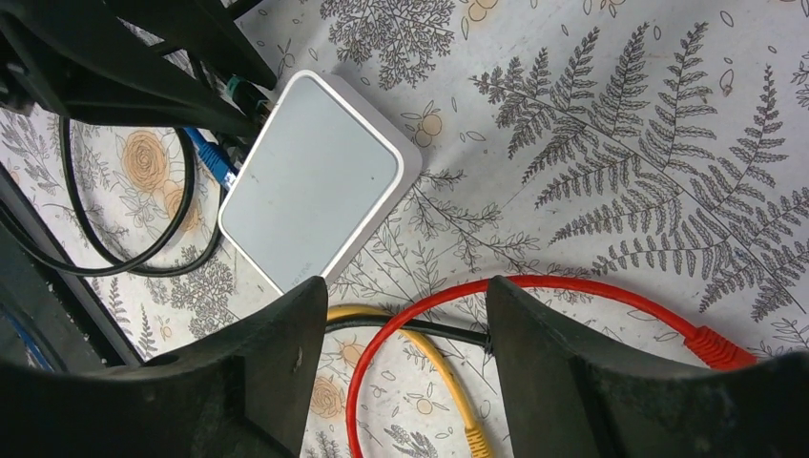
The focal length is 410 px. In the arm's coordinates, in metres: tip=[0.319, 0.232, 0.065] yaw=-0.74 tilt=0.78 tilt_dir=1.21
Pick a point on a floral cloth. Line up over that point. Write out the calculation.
Floral cloth: at (602, 116)
Spot straight below the gripper: (448, 251)
Error right in the image ≈ 0.067 m
Error up in the image ≈ 0.062 m
Image right, in the arm's axes = (cos(yaw), sin(yaw)) = (cos(-0.74), sin(-0.74)) = (0.738, -0.674)
Image up, in the arm's axes = (-sin(yaw), cos(yaw)) = (0.674, 0.738)
Move = error right · image right + error up · image up = 0.067 · (0.738, -0.674) + 0.062 · (0.674, 0.738) = (0.091, 0.001) m
Goal = tip + move = (0.319, 0.232) + (0.091, 0.001) = (0.410, 0.233) m
Length of the move = √(0.091² + 0.001²) = 0.091 m
Lined up already (within 0.02 m)? 0.091 ≥ 0.02, so no
